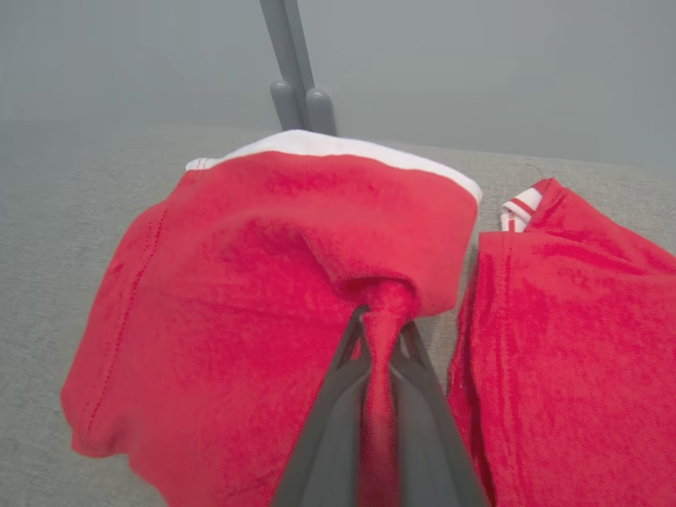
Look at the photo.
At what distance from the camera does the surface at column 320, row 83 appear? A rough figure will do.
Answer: 0.56 m
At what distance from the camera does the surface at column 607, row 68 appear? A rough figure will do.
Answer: 0.40 m
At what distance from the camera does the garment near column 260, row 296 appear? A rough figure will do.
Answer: 0.13 m
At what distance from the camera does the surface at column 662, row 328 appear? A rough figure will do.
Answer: 0.13 m
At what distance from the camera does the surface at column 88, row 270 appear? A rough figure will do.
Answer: 0.22 m
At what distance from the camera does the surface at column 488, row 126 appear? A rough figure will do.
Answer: 0.51 m
